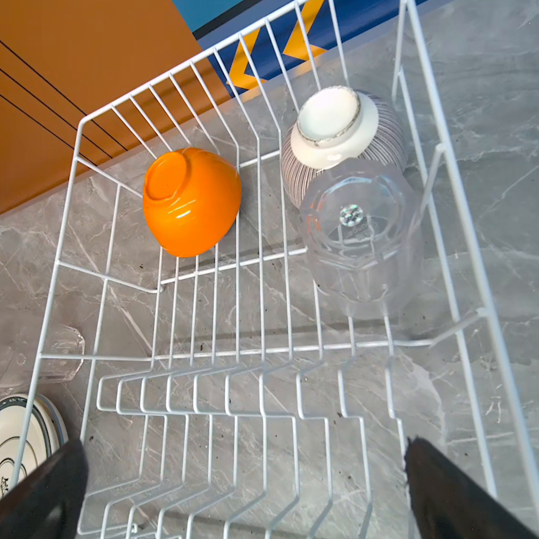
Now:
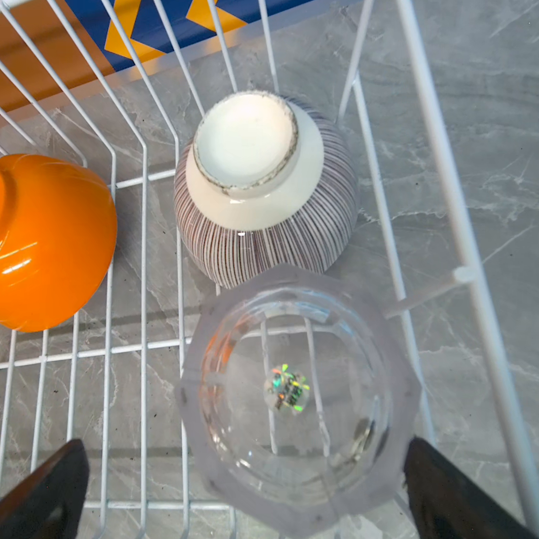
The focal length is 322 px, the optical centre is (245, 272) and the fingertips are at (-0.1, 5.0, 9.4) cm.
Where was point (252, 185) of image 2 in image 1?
[332, 137]
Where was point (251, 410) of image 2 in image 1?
[333, 227]
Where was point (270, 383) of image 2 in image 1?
[343, 214]
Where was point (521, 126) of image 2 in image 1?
out of view
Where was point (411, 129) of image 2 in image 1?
[452, 103]
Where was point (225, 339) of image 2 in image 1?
[320, 198]
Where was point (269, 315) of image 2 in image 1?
[342, 185]
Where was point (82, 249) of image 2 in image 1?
[222, 204]
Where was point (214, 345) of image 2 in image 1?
[314, 201]
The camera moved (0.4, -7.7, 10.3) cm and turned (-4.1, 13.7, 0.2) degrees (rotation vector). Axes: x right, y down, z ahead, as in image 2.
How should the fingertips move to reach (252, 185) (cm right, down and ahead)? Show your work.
In image 1: (332, 137)
Lens distortion: small, but non-square pixels can throw off triangulation
Estimated depth ≈ 14.1 cm
Right of the camera ≈ 0.3 cm
Down from the camera ≈ -3.5 cm
From the fingertips = (right, down, depth) - fingertips = (0.3, -3.5, 14.1) - (-0.1, 5.0, 9.4) = (0.4, -8.5, 4.7) cm
Would the fingertips close on that exact spot? no
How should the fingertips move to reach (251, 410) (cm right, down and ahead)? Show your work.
In image 1: (333, 227)
Lens distortion: small
Corrected for the turn = (333, 227) rotated by (4.1, -13.7, -0.2) degrees = (254, 205)
Parallax in y = 205 - 410 = -205 px
Pixels from centre = 205 - 272 = -67 px
Depth = (focal length · move down - pixels from centre · move ahead) / parallax = (322 · (-7.7) - (-67) · 10.3) / (-205) = (-2479.4 - (-690.1)) / (-205) = -1789.3 / (-205) = 8.7 cm
Right of the camera ≈ 0.2 cm
Down from the camera ≈ 3.5 cm
From the fingertips = (right, down, depth) - fingertips = (0.2, 3.5, 8.7) - (-0.1, 5.0, 9.4) = (0.3, -1.5, -0.7) cm
Would the fingertips close on that exact spot? maybe
